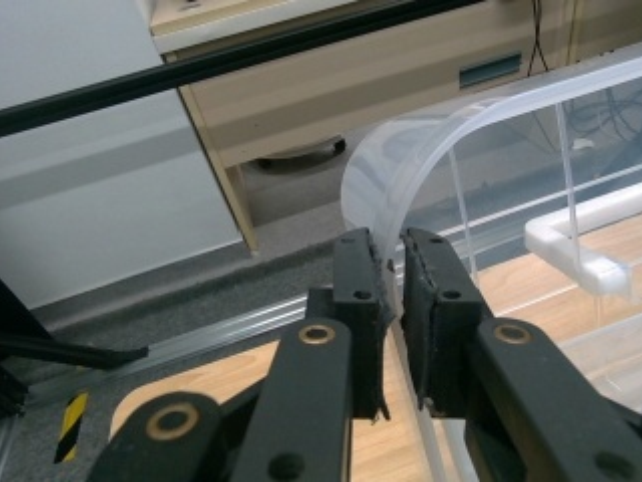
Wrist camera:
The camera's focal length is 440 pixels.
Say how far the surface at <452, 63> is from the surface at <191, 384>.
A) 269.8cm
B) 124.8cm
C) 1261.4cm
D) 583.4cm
B
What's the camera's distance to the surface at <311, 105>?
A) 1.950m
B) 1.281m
B
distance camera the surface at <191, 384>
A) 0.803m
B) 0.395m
B
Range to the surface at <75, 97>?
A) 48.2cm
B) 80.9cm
B
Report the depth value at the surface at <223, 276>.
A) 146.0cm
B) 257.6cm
A
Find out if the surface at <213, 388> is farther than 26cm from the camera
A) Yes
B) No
A
